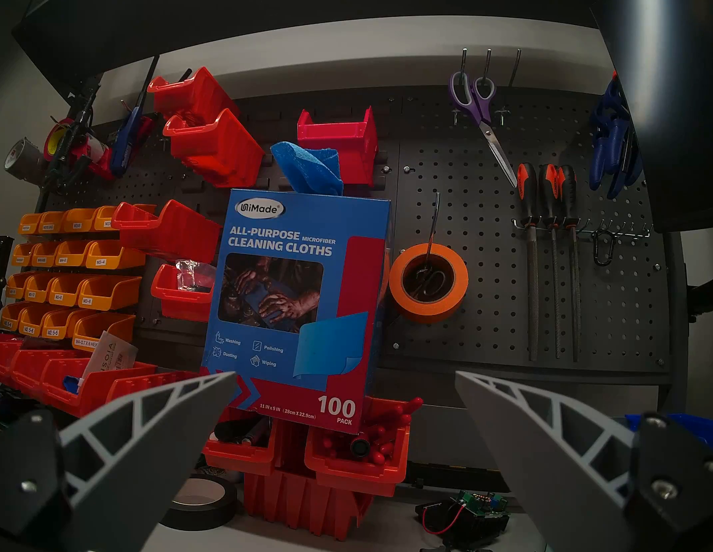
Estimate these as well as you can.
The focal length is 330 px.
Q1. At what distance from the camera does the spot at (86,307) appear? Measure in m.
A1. Close to 0.528m.

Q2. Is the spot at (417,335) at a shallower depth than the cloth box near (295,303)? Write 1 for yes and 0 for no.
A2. 0

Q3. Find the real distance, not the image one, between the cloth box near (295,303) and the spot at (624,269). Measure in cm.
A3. Straight line: 50.8cm.

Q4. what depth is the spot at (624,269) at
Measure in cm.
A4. 46.8cm from the camera.

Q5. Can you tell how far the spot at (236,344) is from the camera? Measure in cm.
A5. Its depth is about 32.9cm.

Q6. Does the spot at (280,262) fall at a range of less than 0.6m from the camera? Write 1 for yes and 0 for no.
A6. 1

